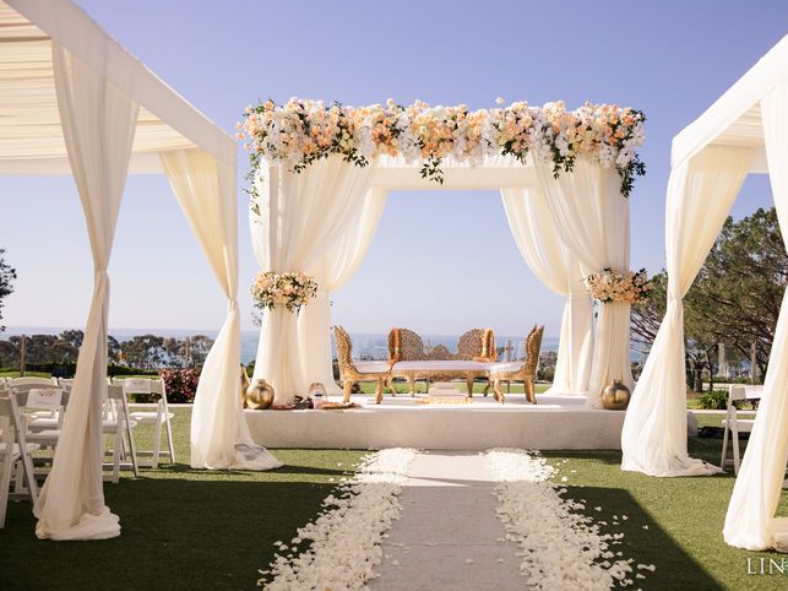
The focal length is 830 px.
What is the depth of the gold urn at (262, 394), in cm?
863.3
